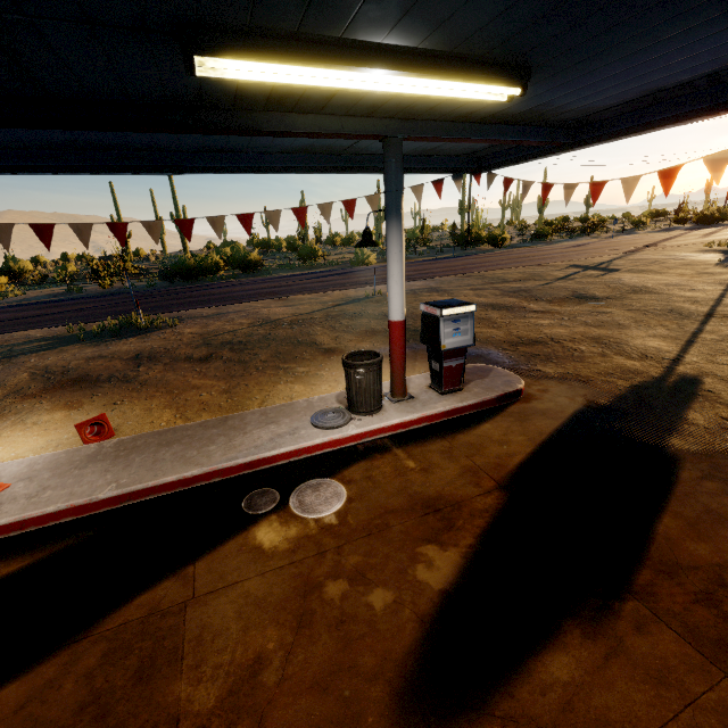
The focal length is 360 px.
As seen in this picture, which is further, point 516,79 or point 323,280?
point 323,280

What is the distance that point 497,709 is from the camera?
2.35 metres

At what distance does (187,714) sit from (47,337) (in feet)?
43.8

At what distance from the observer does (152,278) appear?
24.4 metres

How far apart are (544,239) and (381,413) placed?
35.8 metres

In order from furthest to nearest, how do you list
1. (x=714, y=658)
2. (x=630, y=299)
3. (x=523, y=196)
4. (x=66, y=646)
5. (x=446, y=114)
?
(x=630, y=299) → (x=523, y=196) → (x=446, y=114) → (x=66, y=646) → (x=714, y=658)

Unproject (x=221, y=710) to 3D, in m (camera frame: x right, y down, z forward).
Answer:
(-0.95, 2.30, 2.42)

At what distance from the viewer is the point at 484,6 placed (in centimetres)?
244

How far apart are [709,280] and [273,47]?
694 inches

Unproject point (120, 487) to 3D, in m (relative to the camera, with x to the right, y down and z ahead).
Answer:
(-2.94, 1.48, 4.38)

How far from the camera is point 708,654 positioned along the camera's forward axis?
2594 millimetres

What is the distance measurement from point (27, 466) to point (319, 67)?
19.5 ft

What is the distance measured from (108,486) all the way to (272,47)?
4829 mm

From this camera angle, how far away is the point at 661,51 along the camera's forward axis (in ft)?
10.8

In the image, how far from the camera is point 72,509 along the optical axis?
4.16 metres

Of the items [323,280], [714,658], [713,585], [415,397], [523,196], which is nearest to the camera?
[714,658]

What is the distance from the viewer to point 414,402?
609 cm

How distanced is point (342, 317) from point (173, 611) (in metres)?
9.54

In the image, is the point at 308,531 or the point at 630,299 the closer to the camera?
the point at 308,531

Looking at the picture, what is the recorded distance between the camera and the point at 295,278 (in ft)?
70.2

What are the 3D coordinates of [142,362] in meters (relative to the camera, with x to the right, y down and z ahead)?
(-5.48, -0.04, 9.02)

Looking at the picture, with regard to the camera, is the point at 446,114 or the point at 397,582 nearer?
the point at 397,582

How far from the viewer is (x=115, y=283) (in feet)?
81.9
